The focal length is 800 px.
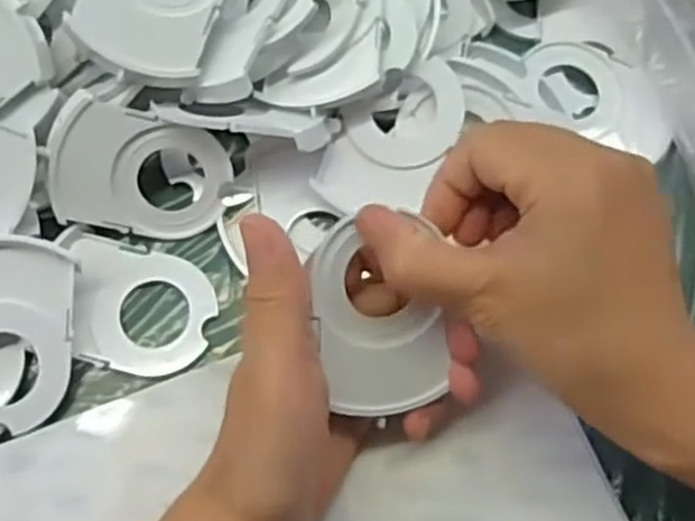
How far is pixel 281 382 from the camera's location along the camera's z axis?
26.2 cm

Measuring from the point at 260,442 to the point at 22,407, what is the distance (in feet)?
0.417

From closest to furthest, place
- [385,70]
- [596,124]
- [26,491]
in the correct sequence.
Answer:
1. [26,491]
2. [385,70]
3. [596,124]

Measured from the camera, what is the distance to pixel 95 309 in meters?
0.346

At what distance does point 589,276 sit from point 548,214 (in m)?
0.023

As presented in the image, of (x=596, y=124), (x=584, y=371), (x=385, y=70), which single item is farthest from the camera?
(x=596, y=124)

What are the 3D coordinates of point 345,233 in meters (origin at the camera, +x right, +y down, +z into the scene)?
(-0.001, -0.010, 0.291)

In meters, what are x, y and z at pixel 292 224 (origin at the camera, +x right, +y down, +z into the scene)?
(-0.025, -0.016, 0.362)

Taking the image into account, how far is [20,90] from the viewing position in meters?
0.326

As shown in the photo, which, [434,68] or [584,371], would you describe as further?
[434,68]

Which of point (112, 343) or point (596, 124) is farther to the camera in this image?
point (596, 124)

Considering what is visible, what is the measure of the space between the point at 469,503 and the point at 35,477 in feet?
0.562

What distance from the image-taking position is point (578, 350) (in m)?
0.266

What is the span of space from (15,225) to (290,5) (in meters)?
0.150

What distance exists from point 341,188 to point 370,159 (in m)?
0.019

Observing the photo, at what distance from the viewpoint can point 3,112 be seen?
1.086 ft

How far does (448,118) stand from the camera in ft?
1.177

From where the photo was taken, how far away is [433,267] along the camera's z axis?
274 mm

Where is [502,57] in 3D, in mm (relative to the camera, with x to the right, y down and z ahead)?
(76, -100, 393)

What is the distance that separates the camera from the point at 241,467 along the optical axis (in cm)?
26.6

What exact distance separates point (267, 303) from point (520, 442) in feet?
0.449

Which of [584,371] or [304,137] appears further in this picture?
[304,137]

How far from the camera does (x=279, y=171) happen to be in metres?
0.366
